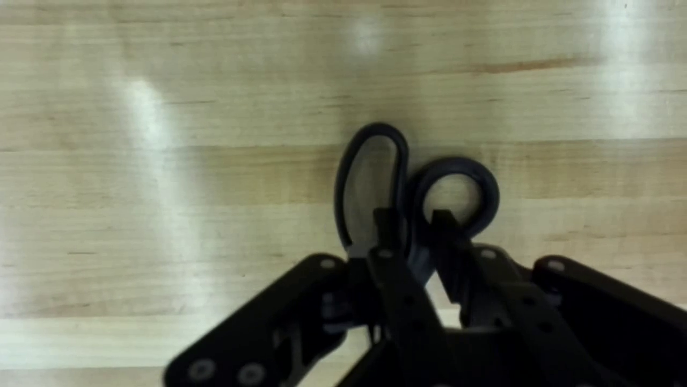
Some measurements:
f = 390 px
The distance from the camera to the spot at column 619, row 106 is 6.8 inches.
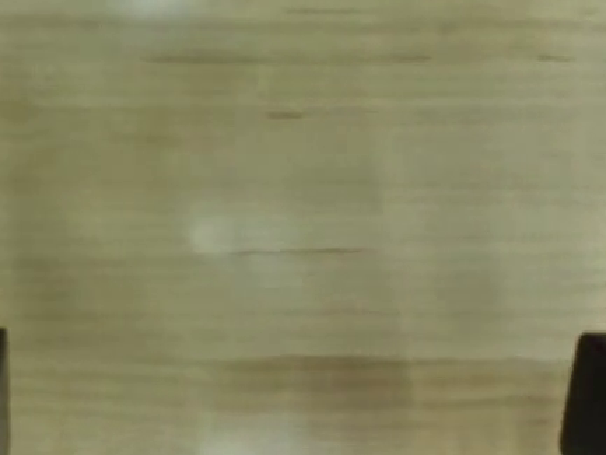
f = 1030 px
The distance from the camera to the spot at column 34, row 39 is 6.7 inches.
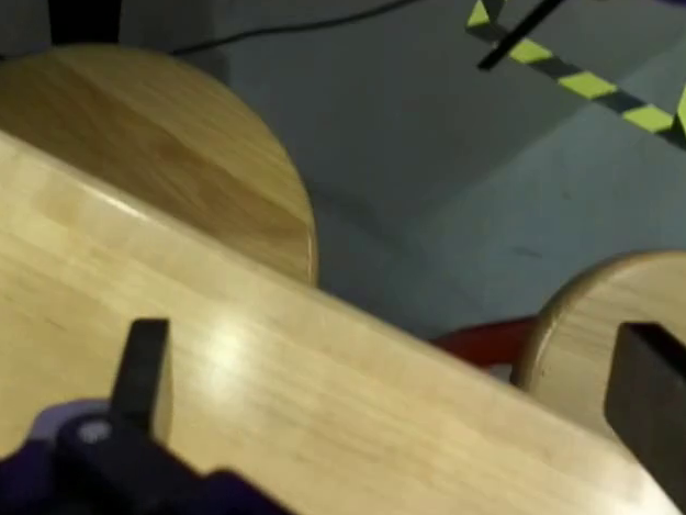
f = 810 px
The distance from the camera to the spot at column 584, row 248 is 61.7 inches.
